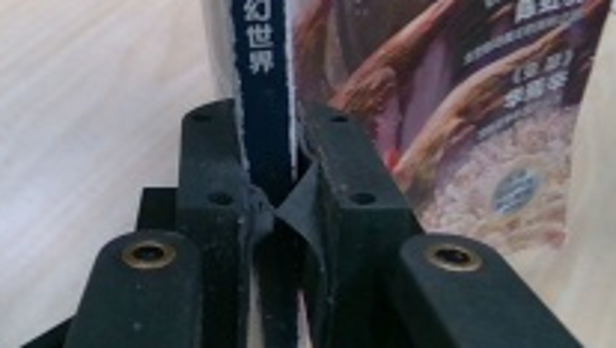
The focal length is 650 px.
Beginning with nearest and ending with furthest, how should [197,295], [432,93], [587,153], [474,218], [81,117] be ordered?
[197,295] → [432,93] → [474,218] → [81,117] → [587,153]

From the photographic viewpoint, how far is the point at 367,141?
9.7 cm

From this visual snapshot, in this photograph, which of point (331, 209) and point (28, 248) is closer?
point (331, 209)

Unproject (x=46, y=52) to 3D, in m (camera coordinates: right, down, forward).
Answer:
(-0.129, -0.060, 0.300)

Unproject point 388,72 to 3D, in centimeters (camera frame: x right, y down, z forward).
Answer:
(2.1, -2.8, 17.9)

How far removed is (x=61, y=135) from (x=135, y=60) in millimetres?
59

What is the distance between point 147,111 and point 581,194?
0.706 feet

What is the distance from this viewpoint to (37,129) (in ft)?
0.899

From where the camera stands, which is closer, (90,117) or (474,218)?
(474,218)

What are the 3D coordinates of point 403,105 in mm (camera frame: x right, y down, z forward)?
(27, -20, 191)

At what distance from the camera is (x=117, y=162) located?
276 millimetres

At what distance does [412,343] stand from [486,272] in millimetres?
12

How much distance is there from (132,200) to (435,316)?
0.219 metres

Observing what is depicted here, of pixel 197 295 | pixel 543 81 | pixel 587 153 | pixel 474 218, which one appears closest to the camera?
pixel 197 295

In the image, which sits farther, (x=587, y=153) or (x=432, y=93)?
(x=587, y=153)

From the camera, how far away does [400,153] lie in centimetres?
20.2

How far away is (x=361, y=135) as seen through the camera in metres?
0.100

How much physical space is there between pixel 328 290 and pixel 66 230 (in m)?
0.195

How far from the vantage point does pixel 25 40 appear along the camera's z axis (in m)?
0.301

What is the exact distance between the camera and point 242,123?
0.279 ft

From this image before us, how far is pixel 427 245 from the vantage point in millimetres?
77

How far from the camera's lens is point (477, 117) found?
0.730 feet

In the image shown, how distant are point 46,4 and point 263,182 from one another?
0.277 meters
